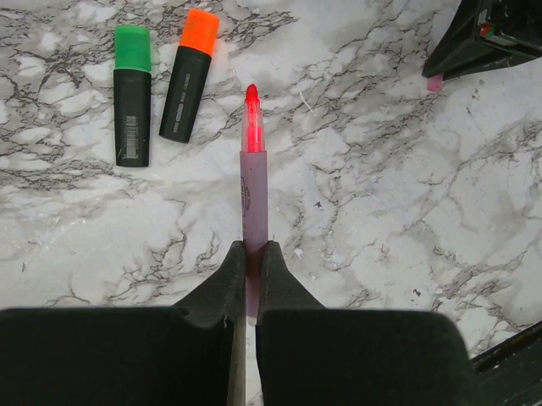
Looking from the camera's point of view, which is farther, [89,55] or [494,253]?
[494,253]

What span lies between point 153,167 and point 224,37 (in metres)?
0.128

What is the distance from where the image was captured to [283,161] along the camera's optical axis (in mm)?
297

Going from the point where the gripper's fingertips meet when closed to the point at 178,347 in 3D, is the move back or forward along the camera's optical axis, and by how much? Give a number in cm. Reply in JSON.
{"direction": "back", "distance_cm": 10.6}

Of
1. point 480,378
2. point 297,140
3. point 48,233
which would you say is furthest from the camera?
point 480,378

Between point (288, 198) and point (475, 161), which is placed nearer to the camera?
point (288, 198)

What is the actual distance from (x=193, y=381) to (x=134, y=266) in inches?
9.38

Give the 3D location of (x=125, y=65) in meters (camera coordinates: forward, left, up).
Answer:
(0.250, 0.112, 0.107)

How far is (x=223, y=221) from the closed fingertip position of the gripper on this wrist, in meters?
0.140

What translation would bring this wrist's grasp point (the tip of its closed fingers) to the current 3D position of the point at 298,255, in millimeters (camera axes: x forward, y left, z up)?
(151, -29, -25)

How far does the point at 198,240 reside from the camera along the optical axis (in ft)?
0.915

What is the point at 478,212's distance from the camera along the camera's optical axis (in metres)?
0.348

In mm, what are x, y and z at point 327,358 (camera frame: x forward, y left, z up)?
(32, -5, -15)

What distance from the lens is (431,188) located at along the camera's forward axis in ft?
1.096

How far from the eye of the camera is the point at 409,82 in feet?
1.074

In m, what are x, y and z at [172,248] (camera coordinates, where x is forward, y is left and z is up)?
(0.274, 0.084, -0.034)

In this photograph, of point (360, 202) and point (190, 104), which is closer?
point (190, 104)

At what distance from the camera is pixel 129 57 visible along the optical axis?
25.0 cm

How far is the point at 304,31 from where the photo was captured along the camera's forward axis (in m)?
0.301

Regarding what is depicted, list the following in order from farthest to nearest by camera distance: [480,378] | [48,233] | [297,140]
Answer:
[480,378], [297,140], [48,233]

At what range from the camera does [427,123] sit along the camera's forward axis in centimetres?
33.3

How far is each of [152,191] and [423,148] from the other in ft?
0.856

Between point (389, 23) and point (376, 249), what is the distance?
22.1cm

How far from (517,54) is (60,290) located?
15.88 inches

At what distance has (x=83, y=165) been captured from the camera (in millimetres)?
258

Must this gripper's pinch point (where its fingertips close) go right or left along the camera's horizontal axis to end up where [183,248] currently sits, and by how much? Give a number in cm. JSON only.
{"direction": "left", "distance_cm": 6.9}

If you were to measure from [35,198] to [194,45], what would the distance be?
17.0cm
